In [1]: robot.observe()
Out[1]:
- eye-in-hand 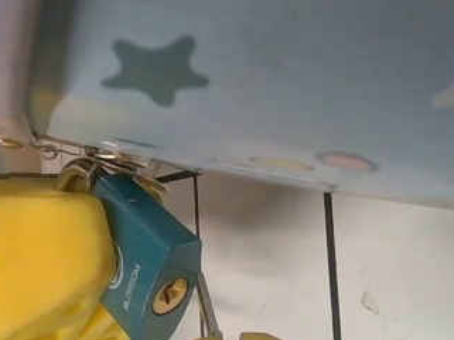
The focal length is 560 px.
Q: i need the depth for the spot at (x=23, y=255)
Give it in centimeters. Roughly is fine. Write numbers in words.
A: Eleven centimetres
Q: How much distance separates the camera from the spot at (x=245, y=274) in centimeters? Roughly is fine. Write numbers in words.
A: Twenty-three centimetres
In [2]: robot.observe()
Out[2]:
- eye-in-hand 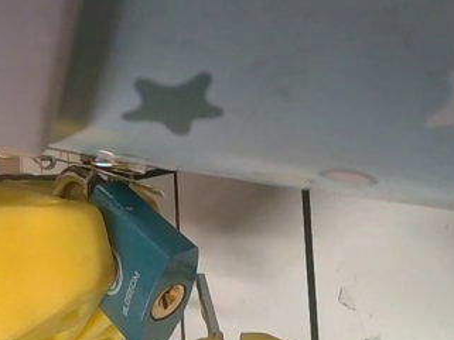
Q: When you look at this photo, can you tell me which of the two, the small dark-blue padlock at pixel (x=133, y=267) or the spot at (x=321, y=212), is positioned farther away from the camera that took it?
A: The spot at (x=321, y=212)
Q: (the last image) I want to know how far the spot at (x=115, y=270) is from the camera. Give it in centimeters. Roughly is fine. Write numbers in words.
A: Eleven centimetres
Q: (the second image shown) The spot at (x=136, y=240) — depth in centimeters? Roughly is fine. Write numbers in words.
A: Ten centimetres
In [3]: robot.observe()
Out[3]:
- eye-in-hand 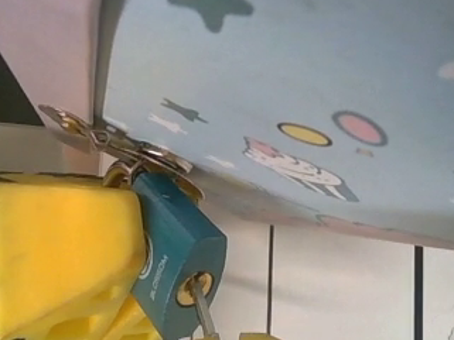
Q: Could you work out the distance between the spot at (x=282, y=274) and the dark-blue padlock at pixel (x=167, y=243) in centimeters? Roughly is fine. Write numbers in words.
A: Seventeen centimetres
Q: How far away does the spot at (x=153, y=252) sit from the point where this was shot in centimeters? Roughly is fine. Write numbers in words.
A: Eleven centimetres
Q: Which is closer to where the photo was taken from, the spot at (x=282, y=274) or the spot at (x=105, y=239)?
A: The spot at (x=105, y=239)
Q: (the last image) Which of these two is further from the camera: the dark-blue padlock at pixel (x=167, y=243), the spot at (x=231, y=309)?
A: The spot at (x=231, y=309)
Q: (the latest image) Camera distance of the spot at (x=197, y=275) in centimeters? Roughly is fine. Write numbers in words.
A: Eleven centimetres
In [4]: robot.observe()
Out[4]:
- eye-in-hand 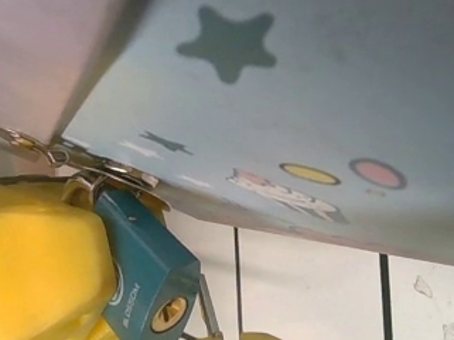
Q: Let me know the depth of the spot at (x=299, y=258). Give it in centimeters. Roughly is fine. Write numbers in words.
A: Twenty-three centimetres
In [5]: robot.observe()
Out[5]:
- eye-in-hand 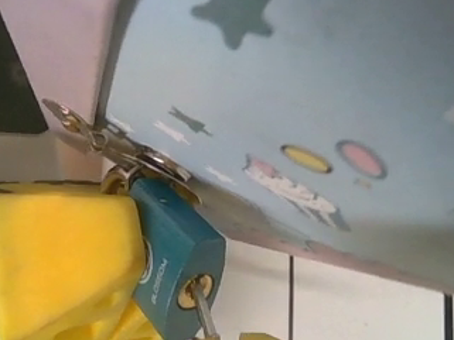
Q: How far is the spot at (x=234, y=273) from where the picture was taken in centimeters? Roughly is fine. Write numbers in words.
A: Thirty-four centimetres
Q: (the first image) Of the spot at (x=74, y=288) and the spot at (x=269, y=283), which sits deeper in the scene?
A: The spot at (x=269, y=283)
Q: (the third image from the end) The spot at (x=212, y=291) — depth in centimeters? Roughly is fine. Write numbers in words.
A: Eleven centimetres
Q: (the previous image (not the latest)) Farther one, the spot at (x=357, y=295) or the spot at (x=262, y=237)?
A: The spot at (x=262, y=237)
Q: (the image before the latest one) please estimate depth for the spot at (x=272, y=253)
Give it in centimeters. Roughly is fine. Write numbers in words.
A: Twenty-five centimetres
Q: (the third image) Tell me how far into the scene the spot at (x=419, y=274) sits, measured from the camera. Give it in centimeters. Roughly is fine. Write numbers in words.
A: Nineteen centimetres
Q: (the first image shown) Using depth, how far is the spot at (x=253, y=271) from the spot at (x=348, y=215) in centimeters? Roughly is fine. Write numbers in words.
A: Six centimetres
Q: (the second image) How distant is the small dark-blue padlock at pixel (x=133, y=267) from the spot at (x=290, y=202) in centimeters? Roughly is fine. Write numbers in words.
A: Ten centimetres
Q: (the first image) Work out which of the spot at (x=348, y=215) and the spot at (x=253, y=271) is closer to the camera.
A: The spot at (x=348, y=215)
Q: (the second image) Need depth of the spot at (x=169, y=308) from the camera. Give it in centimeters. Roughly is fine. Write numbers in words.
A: Eleven centimetres
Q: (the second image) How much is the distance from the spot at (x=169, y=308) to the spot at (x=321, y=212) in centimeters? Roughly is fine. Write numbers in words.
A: Eight centimetres
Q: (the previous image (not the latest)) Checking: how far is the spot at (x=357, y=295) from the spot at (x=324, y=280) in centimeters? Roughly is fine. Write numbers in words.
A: Two centimetres
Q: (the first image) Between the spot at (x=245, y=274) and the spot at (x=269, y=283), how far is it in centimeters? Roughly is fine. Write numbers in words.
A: Two centimetres
